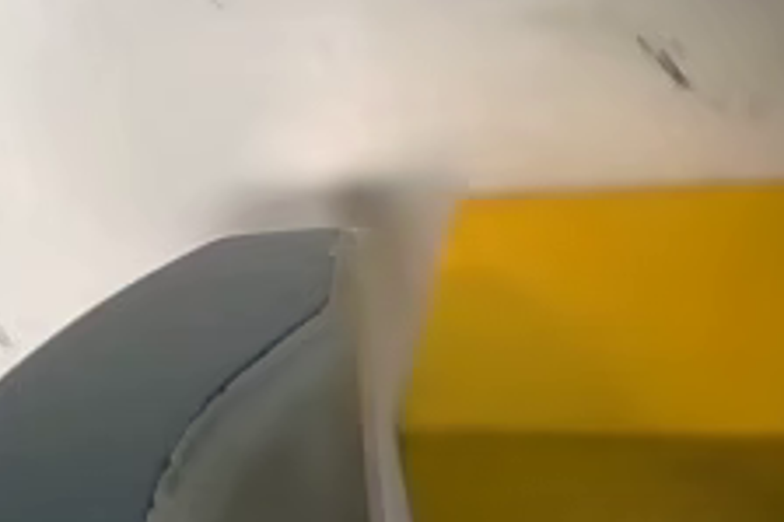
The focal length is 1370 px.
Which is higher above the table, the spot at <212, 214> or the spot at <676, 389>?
the spot at <676, 389>
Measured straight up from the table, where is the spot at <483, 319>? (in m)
around 0.026 m
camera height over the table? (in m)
around 0.129 m
